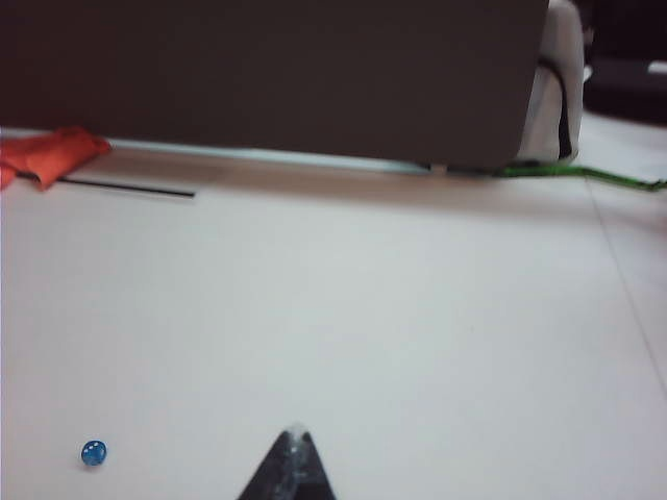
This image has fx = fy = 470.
- Can you see whether the blue die located at [94, 453] or the point at [194, 68] is farther from the camera?
- the point at [194, 68]
- I'm trying to figure out if the point at [448, 201] or the point at [22, 347] is closer to the camera. Which?
- the point at [22, 347]
- Please report the distance between the lens and the point at [365, 279]. [millimetres] Roughly is fine.
- 489 millimeters
- Along the viewing direction, how far away is the point at [396, 393]? [millimetres] Roughly is fine.
- 368 millimeters
